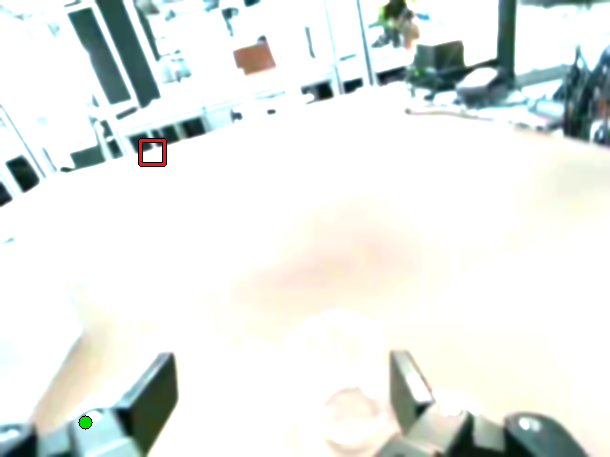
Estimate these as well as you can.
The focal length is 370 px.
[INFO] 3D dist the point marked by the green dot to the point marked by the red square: 128.3 cm
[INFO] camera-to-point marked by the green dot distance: 9.5 cm
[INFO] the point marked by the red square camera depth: 124.8 cm
